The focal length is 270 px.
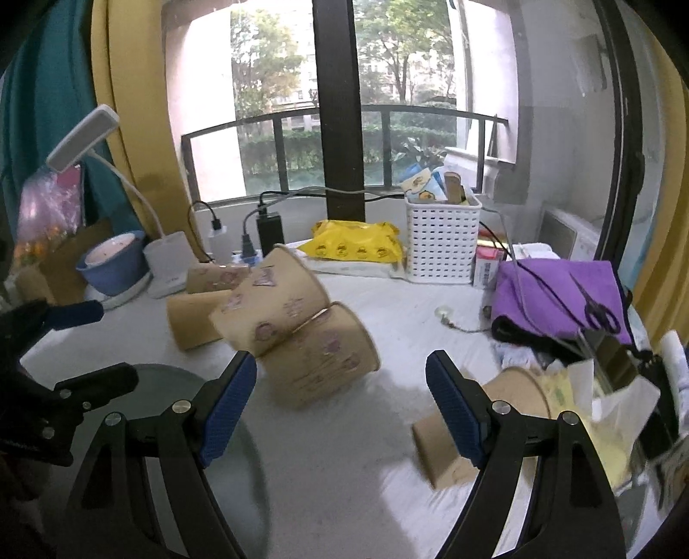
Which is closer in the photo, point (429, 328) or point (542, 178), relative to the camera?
point (429, 328)

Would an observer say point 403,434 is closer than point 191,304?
Yes

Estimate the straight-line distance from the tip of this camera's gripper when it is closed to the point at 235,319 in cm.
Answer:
9.8

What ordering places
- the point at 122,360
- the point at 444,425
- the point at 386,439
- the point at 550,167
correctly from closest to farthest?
the point at 444,425 < the point at 386,439 < the point at 122,360 < the point at 550,167

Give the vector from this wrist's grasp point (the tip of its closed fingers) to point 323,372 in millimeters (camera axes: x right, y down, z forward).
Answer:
(-14, 32, 64)

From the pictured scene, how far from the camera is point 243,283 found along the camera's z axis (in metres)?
0.201

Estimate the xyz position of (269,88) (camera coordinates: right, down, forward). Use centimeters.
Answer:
(-49.6, -134.1, 143.1)

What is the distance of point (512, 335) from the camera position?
0.235 metres

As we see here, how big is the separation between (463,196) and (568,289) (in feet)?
0.622

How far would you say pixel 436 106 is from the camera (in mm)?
1603

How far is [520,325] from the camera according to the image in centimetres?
23.5

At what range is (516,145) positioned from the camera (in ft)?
4.680

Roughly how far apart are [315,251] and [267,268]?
0.183 meters

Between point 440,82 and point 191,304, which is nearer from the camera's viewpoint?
point 191,304

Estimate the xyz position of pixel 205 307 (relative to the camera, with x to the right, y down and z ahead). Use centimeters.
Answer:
(-15.0, 2.8, 26.6)

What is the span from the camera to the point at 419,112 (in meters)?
1.647

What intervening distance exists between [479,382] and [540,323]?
0.335 ft

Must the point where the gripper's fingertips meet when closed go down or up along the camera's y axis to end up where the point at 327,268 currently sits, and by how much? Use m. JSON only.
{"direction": "up", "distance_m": 0.057}

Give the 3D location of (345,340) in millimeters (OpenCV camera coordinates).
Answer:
(3, 45, 201)

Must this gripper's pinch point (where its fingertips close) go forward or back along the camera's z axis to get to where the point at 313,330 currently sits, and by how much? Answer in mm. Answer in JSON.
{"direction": "forward", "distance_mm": 78}

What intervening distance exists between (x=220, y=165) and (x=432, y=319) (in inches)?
82.21

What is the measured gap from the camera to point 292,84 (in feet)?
4.654

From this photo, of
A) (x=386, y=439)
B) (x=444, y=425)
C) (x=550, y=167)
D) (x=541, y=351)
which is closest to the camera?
(x=444, y=425)

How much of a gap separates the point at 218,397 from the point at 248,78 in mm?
2068

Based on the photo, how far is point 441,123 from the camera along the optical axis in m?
1.693

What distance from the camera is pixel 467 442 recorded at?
68 mm

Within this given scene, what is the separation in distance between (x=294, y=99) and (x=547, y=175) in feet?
6.360
